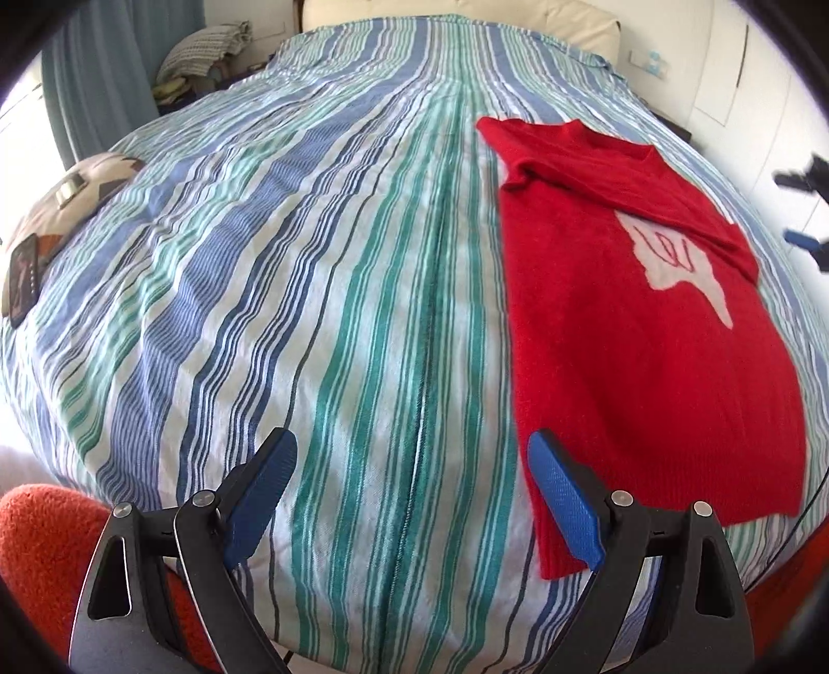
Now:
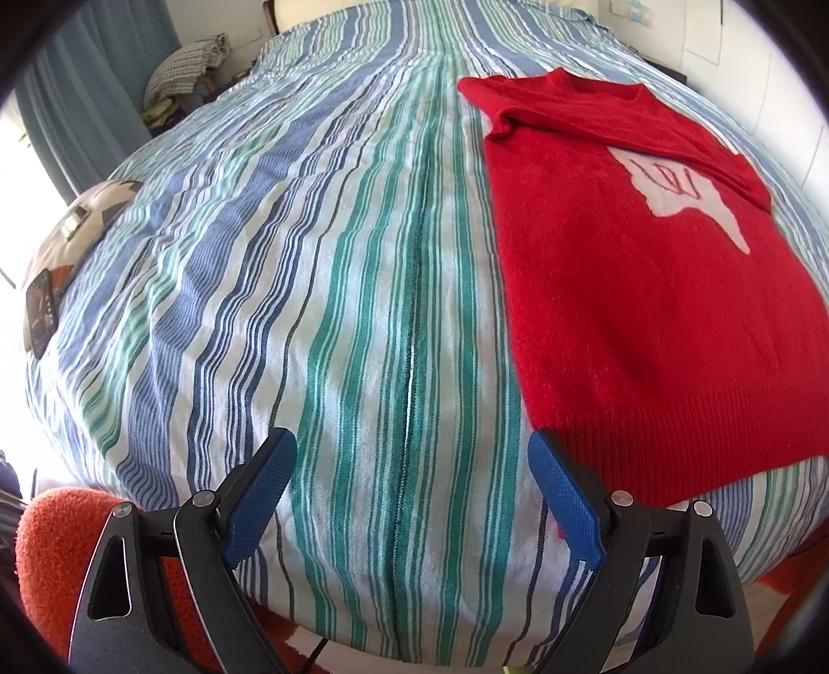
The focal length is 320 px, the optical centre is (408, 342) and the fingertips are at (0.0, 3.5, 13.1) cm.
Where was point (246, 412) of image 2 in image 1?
[248, 441]
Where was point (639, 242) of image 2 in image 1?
[635, 315]
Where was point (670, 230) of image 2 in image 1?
[663, 305]
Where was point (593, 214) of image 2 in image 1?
[596, 283]
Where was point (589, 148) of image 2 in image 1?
[598, 210]
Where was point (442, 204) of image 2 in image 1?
[456, 251]
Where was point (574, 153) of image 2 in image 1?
[583, 215]
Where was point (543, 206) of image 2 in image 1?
[553, 268]
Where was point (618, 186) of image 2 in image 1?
[621, 255]
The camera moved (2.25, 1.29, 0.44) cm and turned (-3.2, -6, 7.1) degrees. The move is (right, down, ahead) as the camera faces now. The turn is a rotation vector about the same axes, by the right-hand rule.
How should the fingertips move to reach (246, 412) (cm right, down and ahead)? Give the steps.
In image 1: (248, 441)
Lens distortion: significant, but it mostly cancels in the depth
Corrected for the turn = (248, 441) rotated by (3.2, 6, -7.1) degrees = (301, 434)
Parallax in x = 301 - 246 = 55 px
Pixels from centre = 301 - 408 = -107 px
Depth = (focal length × move right - pixels from centre × move ahead) / parallax = (320 × 2.25 - (-107) × 0.44) / 55 = (720 - (-47.08)) / 55 = 767.08 / 55 = 13.9 cm
Right of the camera ≈ -7.9 cm
Down from the camera ≈ 3.4 cm
Offset = (right, down, depth) - fingertips = (-7.9, 3.4, 13.9) - (0.0, 3.5, 13.1) = (-7.9, -0.1, 0.8) cm
Is that point where the fingertips would close? no
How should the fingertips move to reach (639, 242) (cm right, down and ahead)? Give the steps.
In image 1: (635, 315)
Lens distortion: significant, but it mostly cancels in the depth
Corrected for the turn = (635, 315) rotated by (3.2, 6, -7.1) degrees = (685, 261)
Parallax in x = 685 - 639 = 46 px
Pixels from centre = 685 - 408 = 277 px
Depth = (focal length × move right - pixels from centre × move ahead) / parallax = (320 × 2.25 - 277 × 0.44) / 46 = (720 - 121.88) / 46 = 598.12 / 46 = 13.0 cm
Right of the camera ≈ 12.2 cm
Down from the camera ≈ -5.3 cm
Offset = (right, down, depth) - fingertips = (12.2, -5.3, 13.0) - (0.0, 3.5, 13.1) = (12.2, -8.8, -0.1) cm
Is that point where the fingertips would close? no
